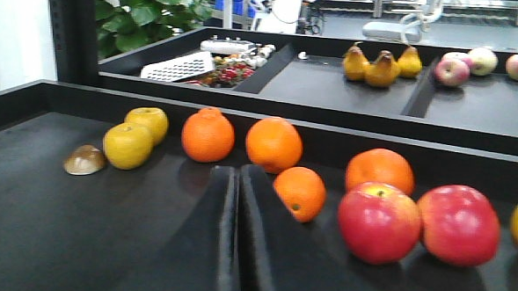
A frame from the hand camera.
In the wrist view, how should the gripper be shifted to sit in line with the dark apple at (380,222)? 6.3 in right; 9.7 in down
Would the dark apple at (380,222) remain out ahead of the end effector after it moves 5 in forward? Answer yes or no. yes
